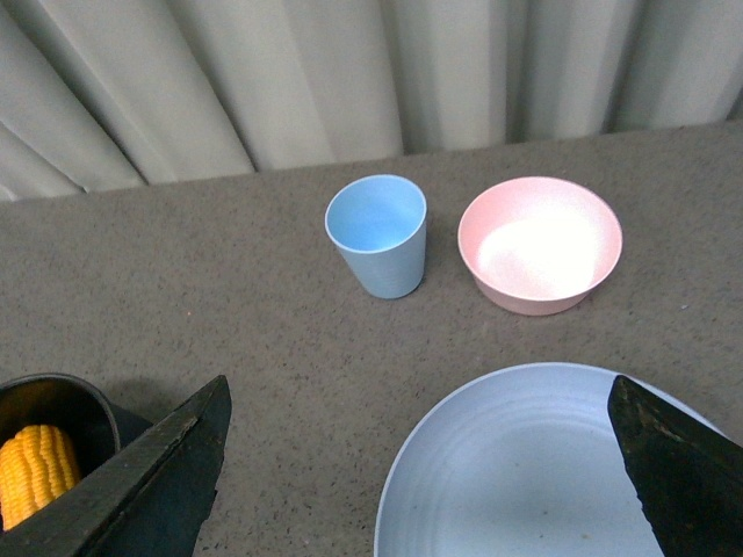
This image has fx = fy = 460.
Q: Is the corn at (40, 469) left or right of the gripper, and by how much (millimetres)? Number only. Count left as positive.
A: +237
Q: Along the approach axis only, how far from the fingertips to the cup at (375, 217) (millimetres)? Number only.
A: 285
Q: how far do my fingers have to go to hit the plate at (509, 470), each way
Measure in millimetres. Number only. Positive means left and up and forward.
A: [-79, -179, +118]
Q: According to the camera on the gripper, do we move up or down to point at the corn at (40, 469)?
A: down
Q: sideways move needed to align with the cup at (375, 217) (millimetres)? Number only. Use signs: + is left.
A: +6
Q: Along the gripper's forward direction, how far do the fingertips have left to the corn at (40, 469) (millimetres)? Number only.
A: 133
